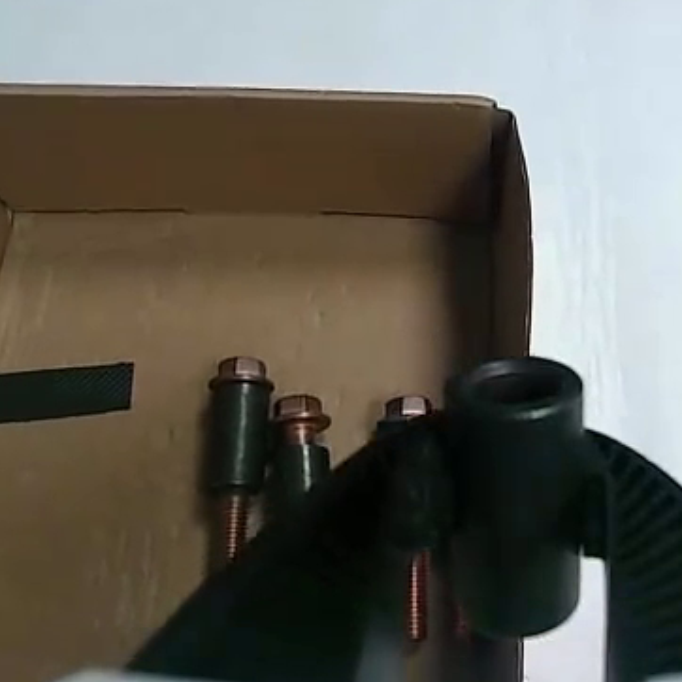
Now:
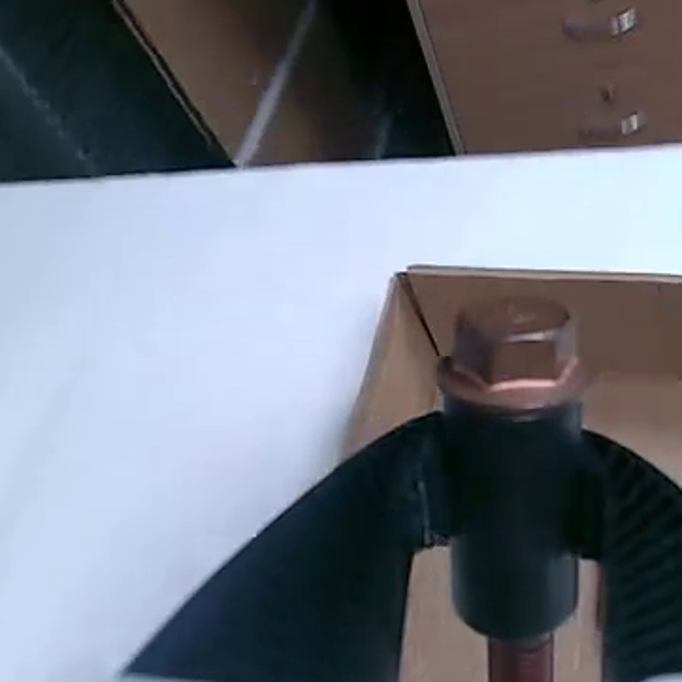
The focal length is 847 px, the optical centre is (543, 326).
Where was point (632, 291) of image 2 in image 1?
[202, 107]
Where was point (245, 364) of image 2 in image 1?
out of view
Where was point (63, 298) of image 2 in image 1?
out of view
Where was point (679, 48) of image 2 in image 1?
out of view
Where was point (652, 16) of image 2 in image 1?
out of view
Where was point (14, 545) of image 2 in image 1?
out of view
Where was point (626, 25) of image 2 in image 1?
out of view
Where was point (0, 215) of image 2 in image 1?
out of view
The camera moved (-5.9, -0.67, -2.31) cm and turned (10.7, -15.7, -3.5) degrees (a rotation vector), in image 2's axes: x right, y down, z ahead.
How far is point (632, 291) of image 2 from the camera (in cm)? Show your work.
Same point in image 1: (202, 107)
Lens distortion: small
Without the rotation = (202, 107) rotated by (-10.7, 15.7, 3.5) degrees = (465, 268)
Shift in x = 465 - 632 = -167 px
Pixels from centre = 465 - 543 = -78 px
Depth = (focal length × move right - pixels from centre × move ahead) / shift = (847 × (-5.9) - (-78) × (-2.31)) / (-167) = (-4997.3 - 180.18) / (-167) = -5177.48 / (-167) = 31.0 cm
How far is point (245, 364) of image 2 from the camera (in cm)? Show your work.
Same point in image 1: out of view, so can't triangulate
Depth by eye ≈ 41.0 cm
